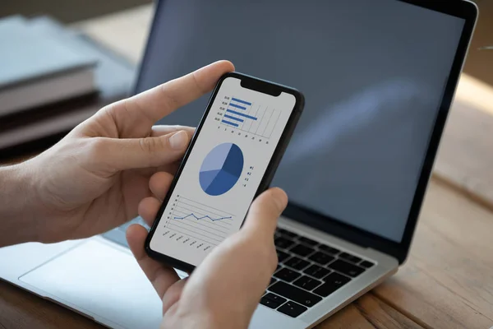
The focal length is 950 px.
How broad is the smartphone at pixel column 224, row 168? 6.4 centimeters
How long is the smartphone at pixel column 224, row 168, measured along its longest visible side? 15.5 centimeters
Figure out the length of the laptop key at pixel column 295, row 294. 3.8 centimeters
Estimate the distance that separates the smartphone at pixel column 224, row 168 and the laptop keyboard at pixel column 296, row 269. 10.4 centimeters
